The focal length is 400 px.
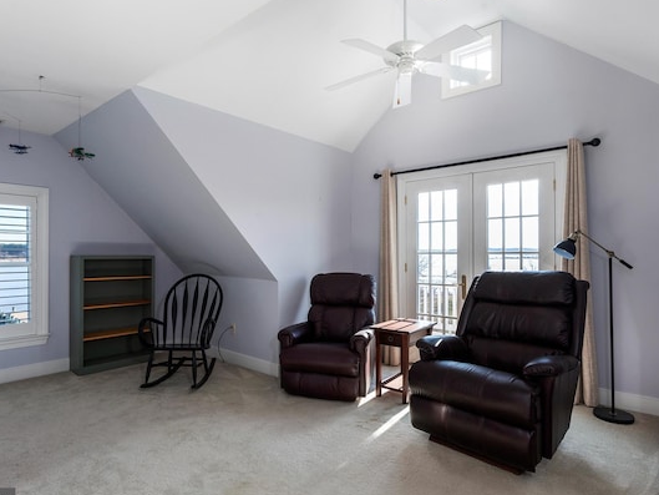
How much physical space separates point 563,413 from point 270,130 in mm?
3395

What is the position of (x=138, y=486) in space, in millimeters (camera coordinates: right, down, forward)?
(-1069, 1341, 2203)

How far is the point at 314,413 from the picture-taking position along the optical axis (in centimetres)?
320

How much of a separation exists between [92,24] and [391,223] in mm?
3217

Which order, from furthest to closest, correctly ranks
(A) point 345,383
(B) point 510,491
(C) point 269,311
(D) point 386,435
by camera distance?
(C) point 269,311 → (A) point 345,383 → (D) point 386,435 → (B) point 510,491

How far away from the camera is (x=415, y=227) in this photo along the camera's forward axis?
448 centimetres

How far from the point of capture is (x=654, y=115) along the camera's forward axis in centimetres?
311

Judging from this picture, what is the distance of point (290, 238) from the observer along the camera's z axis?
14.2ft

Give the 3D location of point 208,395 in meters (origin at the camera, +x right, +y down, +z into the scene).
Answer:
(-1.10, 1.35, 3.59)

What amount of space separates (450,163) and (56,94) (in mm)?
3640

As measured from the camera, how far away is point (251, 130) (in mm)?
3816

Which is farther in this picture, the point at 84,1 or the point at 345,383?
the point at 345,383

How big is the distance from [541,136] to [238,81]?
9.00 ft

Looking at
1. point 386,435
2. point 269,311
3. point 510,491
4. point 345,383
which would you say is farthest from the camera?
point 269,311

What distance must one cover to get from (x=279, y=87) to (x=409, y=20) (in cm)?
138

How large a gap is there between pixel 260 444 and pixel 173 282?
3.23 meters

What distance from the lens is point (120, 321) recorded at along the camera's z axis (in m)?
4.80

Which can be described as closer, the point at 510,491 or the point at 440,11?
the point at 510,491

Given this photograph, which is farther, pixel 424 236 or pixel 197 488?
pixel 424 236

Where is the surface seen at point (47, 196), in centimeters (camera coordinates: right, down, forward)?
(-304, -55, 426)

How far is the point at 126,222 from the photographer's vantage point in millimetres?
4916

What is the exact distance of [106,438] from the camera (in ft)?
9.09

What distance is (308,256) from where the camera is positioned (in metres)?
4.53
